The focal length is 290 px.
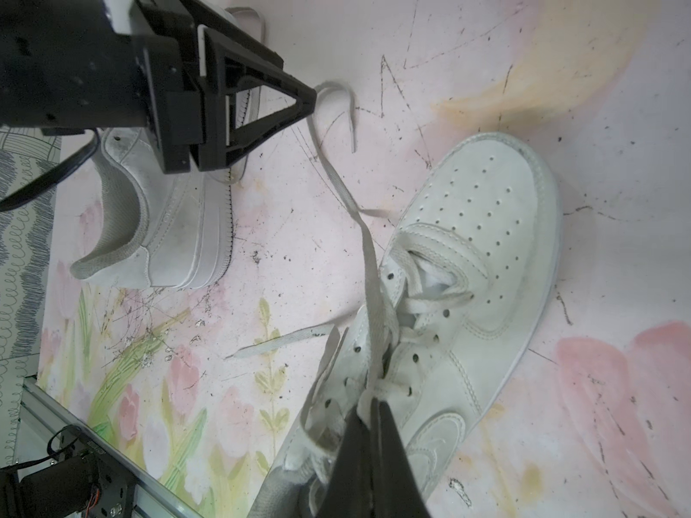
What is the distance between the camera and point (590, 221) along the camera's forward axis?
164 mm

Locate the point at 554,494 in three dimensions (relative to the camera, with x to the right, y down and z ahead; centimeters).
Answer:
(12.7, 13.3, 16.9)

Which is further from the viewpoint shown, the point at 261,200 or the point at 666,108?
the point at 261,200

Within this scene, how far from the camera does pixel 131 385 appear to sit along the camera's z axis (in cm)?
41.6

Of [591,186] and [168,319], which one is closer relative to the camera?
[591,186]

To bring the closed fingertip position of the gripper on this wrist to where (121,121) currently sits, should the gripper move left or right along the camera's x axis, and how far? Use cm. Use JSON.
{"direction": "left", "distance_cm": 12.5}

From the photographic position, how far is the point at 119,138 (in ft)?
0.810

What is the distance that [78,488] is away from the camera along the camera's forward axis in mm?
415

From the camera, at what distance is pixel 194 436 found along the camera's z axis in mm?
344

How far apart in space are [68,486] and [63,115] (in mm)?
482

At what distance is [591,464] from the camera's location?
0.526ft

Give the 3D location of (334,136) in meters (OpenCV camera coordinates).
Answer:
(-0.009, -0.104, 0.263)

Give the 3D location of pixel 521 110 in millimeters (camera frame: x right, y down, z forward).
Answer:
(119, -94, 185)

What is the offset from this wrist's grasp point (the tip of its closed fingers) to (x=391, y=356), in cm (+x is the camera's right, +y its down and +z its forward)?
(1.4, -0.5, 4.4)

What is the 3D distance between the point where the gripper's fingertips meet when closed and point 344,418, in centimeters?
3.2

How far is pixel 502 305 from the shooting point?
144mm

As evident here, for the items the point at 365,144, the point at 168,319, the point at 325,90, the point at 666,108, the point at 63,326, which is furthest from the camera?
the point at 63,326

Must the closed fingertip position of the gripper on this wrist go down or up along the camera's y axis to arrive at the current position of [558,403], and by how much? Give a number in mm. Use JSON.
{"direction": "down", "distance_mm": 34}

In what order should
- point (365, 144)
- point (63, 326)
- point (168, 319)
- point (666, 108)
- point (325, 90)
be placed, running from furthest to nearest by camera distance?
1. point (63, 326)
2. point (168, 319)
3. point (325, 90)
4. point (365, 144)
5. point (666, 108)

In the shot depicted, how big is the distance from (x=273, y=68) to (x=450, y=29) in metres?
0.141

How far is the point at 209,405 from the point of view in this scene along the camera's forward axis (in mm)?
334

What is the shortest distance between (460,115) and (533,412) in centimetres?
19.4

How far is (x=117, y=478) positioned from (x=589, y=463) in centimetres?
51.9

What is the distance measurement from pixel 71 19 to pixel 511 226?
223 mm

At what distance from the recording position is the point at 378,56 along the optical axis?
0.243 metres

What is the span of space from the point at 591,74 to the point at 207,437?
1.474 feet
